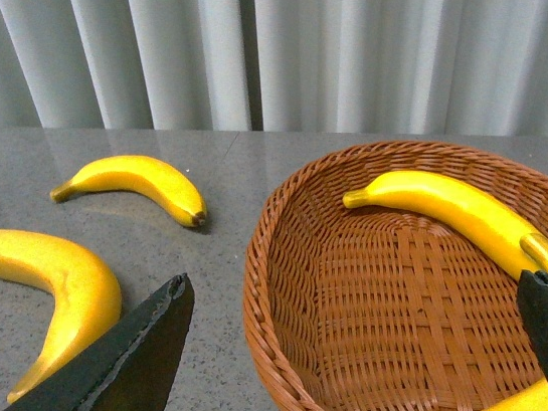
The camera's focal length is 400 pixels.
The banana at [145, 175] lies roughly 0.374m from the fingertips.
Along the tool axis, the wicker basket at [382, 323] sits beyond the tool tip by 0.120m.
For a straight-on approach to the wicker basket at [382, 323], shift the end effector 0.042m right and 0.149m down.
